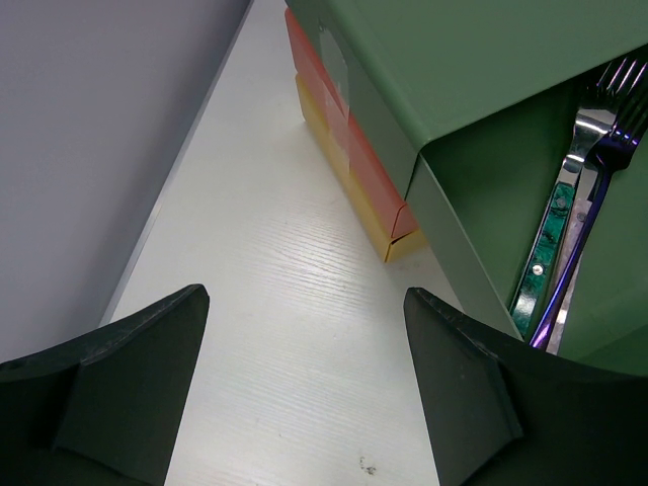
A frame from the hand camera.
> In pixel coordinates with the origin at the top-left and y increasing downward, which has the larger y value: the purple handle seen at [541, 338] or the silver fork seen at [603, 95]?
the purple handle
> Suppose the arm on whichever side of the frame is closer handles the teal handle seen at [548, 243]. Is that the left-side arm?
no
> Which half of the photo, left or right, would you crop off to keep the teal handle seen at [548, 243]?
left
